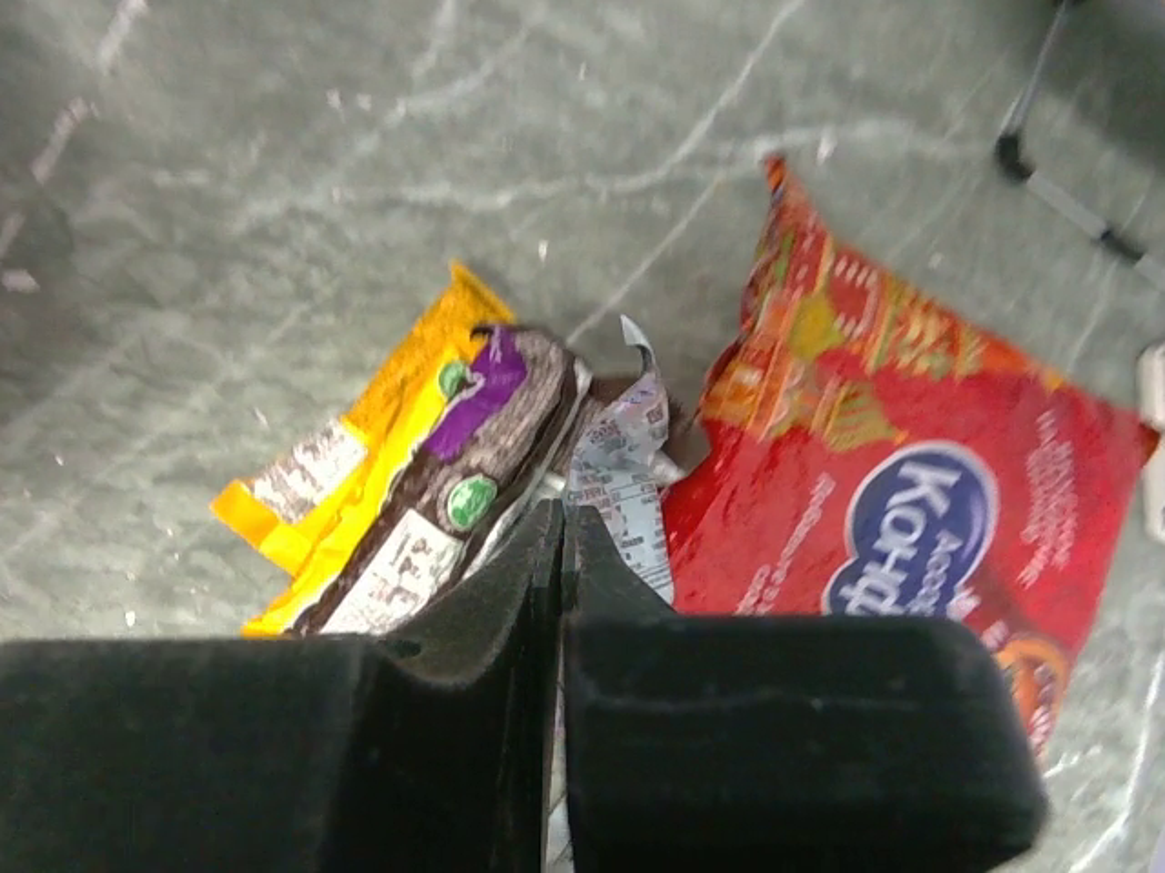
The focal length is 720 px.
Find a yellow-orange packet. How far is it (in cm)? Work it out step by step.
Position in the image: (284, 510)
Opposite edges: (249, 545), (499, 300)
Span in the image = sqrt((499 - 249)^2 + (545 - 300)^2) = 350 px
Real span ≈ 12.1 cm
Depth = focal length * real span / span in the image = 720 * 12.1 / 350 = 24.9 cm
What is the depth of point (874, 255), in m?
0.329
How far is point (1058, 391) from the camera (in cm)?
28.8
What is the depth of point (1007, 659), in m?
0.275
